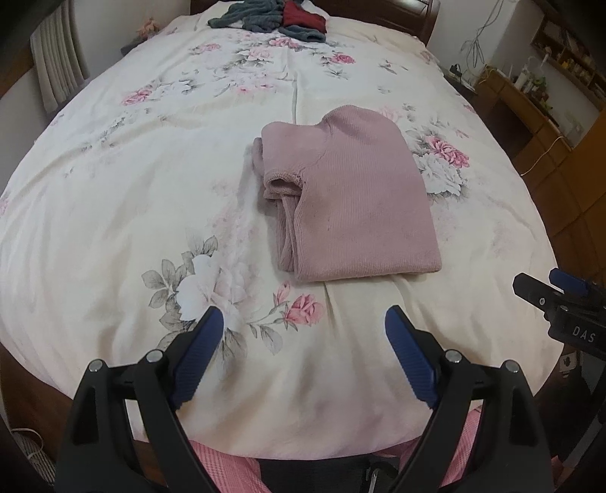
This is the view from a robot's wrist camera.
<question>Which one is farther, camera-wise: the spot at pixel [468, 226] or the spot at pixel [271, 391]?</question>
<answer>The spot at pixel [468, 226].</answer>
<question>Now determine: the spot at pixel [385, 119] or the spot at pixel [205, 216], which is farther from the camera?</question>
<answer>The spot at pixel [385, 119].</answer>
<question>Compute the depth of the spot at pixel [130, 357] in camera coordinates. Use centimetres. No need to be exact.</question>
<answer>Around 19 centimeters.</answer>
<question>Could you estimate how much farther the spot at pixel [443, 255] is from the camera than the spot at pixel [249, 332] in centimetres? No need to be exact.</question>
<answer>Around 8 centimeters.</answer>
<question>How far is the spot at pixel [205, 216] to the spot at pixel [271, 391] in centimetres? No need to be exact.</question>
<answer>Around 22 centimeters.</answer>
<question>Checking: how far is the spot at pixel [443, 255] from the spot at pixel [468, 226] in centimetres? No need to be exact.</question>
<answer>Around 11 centimeters.</answer>
